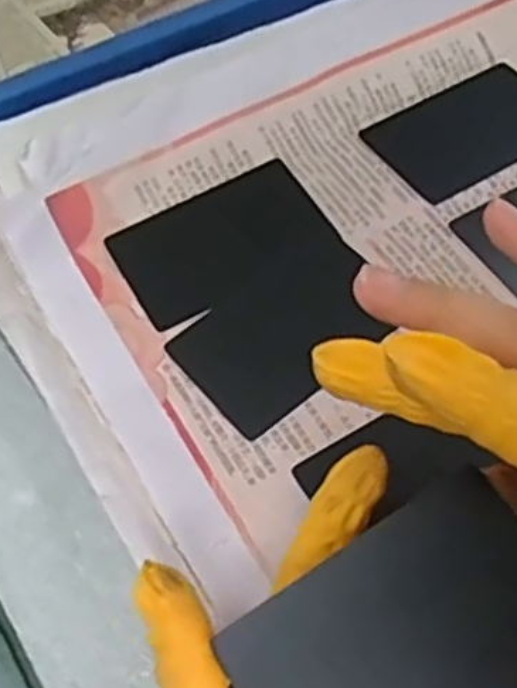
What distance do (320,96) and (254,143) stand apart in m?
0.04

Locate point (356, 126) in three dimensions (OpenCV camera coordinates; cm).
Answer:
(4.3, -9.6, 37.6)

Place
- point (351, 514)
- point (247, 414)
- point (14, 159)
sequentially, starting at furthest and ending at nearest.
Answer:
1. point (14, 159)
2. point (247, 414)
3. point (351, 514)

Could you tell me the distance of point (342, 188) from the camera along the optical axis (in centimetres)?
35.8

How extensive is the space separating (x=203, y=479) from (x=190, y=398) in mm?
32

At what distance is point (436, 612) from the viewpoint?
0.29m

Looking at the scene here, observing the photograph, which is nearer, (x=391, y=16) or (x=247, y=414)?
(x=247, y=414)

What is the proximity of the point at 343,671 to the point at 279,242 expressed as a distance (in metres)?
0.17

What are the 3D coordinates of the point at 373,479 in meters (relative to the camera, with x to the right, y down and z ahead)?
(0.033, 0.039, 0.241)

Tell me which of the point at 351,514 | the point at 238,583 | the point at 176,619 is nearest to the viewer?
the point at 176,619

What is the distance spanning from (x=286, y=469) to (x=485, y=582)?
8.1cm

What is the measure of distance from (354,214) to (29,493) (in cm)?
17.6

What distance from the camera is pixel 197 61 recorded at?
0.37m

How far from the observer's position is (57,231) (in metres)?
0.34

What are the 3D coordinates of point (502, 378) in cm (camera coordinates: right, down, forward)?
(5.4, 0.8, 18.7)

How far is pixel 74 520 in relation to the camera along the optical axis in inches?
12.92

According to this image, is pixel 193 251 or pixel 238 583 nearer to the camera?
pixel 238 583

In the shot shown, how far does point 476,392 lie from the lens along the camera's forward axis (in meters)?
0.18

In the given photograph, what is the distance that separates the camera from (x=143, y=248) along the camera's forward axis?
1.144ft

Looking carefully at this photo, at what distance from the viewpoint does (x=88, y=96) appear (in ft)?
1.16

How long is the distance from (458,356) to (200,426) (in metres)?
0.14

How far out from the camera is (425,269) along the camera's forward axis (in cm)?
33.4

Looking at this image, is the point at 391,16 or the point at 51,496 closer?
the point at 51,496
